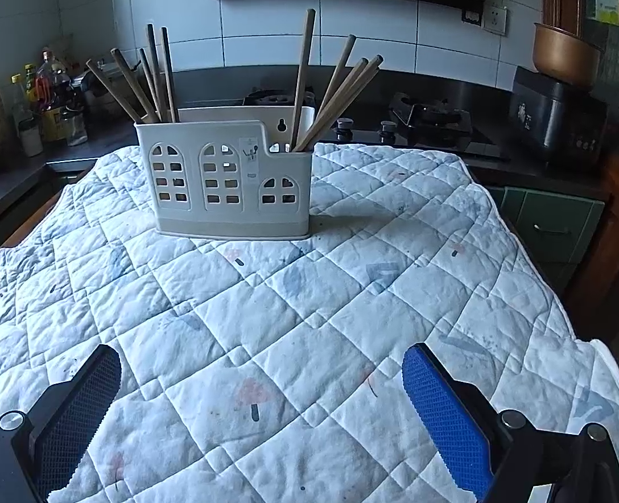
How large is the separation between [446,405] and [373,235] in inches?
13.71

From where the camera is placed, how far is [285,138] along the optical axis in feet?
1.287

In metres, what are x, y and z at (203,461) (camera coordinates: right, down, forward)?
(-0.066, 0.142, 0.197)

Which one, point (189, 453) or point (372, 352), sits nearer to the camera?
point (189, 453)

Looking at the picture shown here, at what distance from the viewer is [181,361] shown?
26.2 cm

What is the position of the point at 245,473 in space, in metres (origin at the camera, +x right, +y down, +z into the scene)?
(-0.037, 0.146, 0.194)

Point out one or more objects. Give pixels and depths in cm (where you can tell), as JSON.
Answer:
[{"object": "quilted cloth", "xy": [317, 346], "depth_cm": 28.4}, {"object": "black cooker", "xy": [556, 119]}, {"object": "white utensil holder", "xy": [229, 184], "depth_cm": 36.5}, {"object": "stove", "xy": [431, 119], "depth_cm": 86.5}]

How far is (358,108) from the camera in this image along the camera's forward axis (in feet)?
3.338

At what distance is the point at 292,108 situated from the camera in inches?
14.73

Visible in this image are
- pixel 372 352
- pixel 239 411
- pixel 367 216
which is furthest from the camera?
pixel 367 216

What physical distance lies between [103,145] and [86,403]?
2.905 ft

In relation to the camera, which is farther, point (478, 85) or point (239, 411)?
point (478, 85)

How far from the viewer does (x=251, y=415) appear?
0.230 m

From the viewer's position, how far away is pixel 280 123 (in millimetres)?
387

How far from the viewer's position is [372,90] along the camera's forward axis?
1.077 meters

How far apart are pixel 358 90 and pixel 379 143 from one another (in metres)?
0.515

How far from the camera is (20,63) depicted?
0.726 m

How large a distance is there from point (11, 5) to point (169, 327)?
1.219 meters
